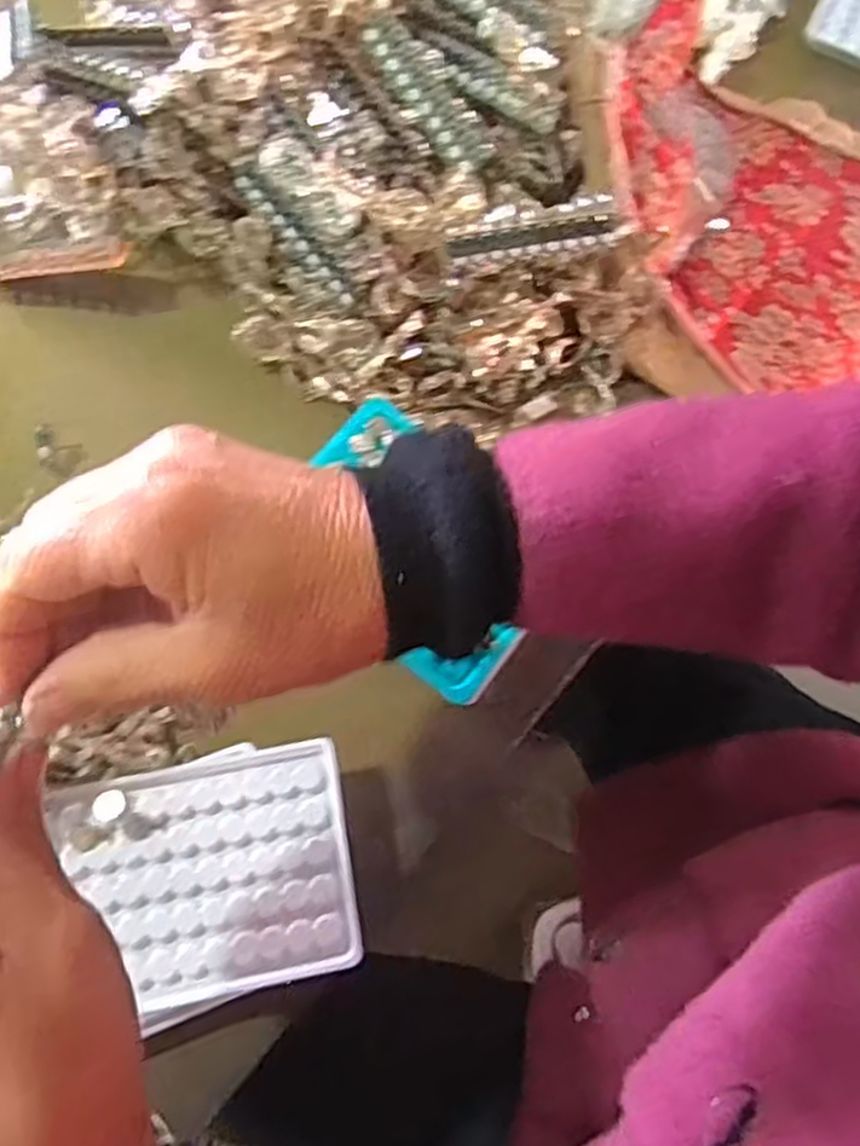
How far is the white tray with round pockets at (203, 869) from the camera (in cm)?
36.9
